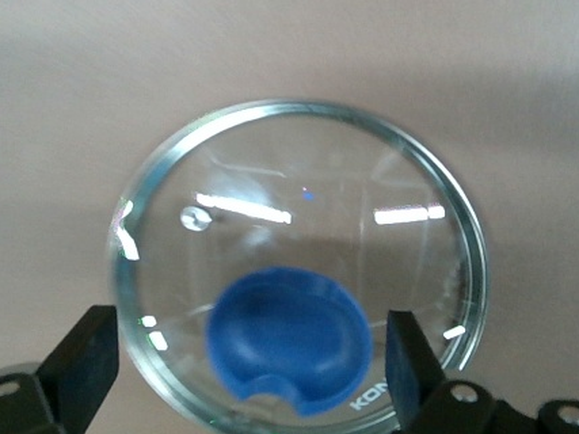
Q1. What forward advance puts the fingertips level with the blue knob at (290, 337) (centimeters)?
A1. 2.5 cm forward.

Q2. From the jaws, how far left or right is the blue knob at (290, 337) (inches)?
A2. That's 0.5 in right.

